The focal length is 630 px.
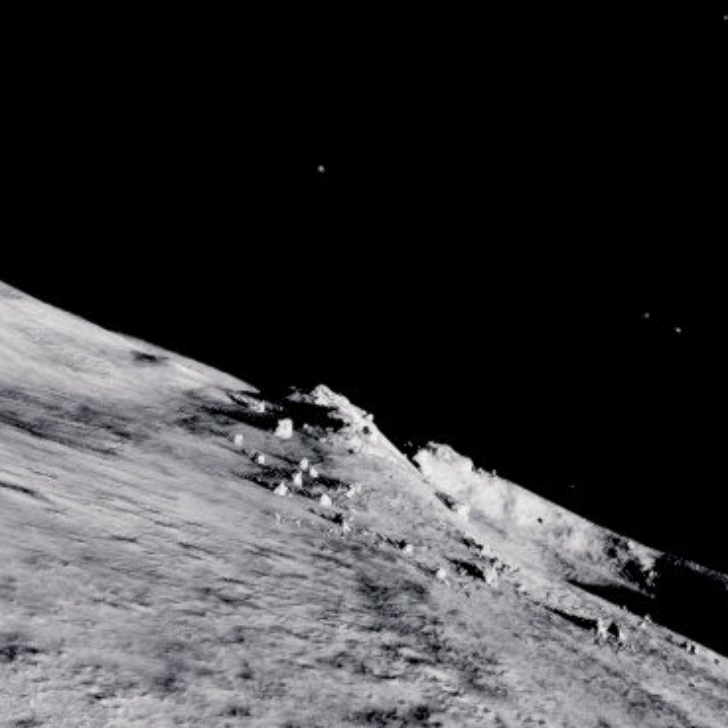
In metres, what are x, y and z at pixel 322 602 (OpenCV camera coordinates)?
(-1.21, 7.79, 20.31)

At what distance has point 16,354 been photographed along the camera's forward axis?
7664 cm

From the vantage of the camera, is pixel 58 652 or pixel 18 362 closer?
pixel 58 652

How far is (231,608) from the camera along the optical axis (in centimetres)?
1499

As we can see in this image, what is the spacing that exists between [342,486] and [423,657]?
5473 cm

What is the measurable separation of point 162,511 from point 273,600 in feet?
25.8

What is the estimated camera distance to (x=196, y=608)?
13.7m

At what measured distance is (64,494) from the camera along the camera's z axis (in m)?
18.8

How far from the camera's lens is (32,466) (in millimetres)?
20775

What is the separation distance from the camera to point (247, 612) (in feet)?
50.0

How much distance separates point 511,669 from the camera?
23210mm

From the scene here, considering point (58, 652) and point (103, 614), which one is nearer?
point (58, 652)

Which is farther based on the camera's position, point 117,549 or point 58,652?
point 117,549

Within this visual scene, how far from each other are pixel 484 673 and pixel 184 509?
44.9ft

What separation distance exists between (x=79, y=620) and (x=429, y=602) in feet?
78.6

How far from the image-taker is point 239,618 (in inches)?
569

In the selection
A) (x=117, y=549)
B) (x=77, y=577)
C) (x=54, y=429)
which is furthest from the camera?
(x=54, y=429)

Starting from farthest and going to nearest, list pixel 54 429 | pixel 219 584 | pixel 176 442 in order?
pixel 176 442 > pixel 54 429 > pixel 219 584

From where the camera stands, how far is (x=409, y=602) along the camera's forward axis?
93.6ft

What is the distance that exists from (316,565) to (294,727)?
59.4ft

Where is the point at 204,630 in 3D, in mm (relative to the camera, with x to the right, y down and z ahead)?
(-3015, 5248, 12538)

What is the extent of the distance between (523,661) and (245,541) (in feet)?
42.2

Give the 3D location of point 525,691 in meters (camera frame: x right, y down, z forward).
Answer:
(5.57, 11.25, 20.51)
